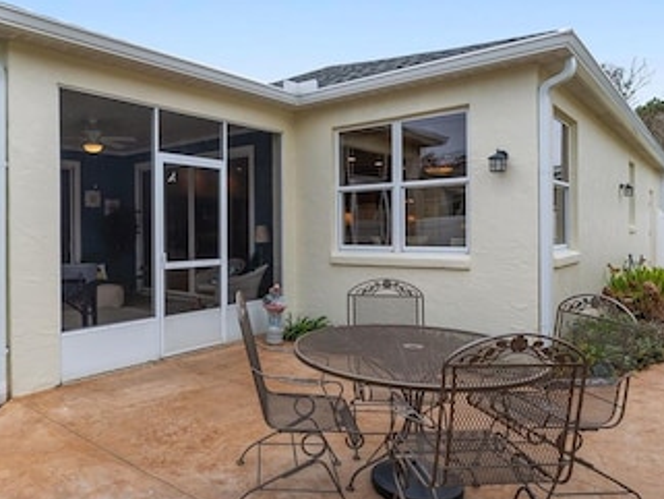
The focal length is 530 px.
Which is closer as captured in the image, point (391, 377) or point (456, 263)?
point (391, 377)

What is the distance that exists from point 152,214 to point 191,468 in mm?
2825

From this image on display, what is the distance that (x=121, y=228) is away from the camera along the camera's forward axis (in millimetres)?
5236

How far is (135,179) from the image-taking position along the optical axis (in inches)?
207

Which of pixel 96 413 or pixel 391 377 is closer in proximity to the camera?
pixel 391 377

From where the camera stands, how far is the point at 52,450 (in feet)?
10.9

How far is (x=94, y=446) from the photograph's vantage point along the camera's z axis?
11.2 ft

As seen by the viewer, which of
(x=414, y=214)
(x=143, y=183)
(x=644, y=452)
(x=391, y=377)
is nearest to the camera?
(x=391, y=377)

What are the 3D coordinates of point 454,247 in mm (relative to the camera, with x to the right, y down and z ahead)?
(1255, -43, 6111)

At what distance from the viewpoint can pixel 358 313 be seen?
17.0ft

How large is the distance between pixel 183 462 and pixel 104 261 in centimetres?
256

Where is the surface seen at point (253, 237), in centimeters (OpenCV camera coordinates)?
(-102, -17, 651)

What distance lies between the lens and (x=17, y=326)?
414 cm

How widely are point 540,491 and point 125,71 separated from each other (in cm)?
471

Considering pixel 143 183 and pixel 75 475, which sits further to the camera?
pixel 143 183

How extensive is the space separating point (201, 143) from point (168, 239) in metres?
1.21

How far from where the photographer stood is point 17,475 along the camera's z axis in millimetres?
2992

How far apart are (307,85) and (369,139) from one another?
1.60m

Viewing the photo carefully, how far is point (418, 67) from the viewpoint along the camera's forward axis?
580 centimetres

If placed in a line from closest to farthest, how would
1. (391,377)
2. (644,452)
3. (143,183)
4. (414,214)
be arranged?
1. (391,377)
2. (644,452)
3. (143,183)
4. (414,214)

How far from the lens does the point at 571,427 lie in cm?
283

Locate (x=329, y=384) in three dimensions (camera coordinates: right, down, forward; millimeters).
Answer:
(-70, 1208, 4950)

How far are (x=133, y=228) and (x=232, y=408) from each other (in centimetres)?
218
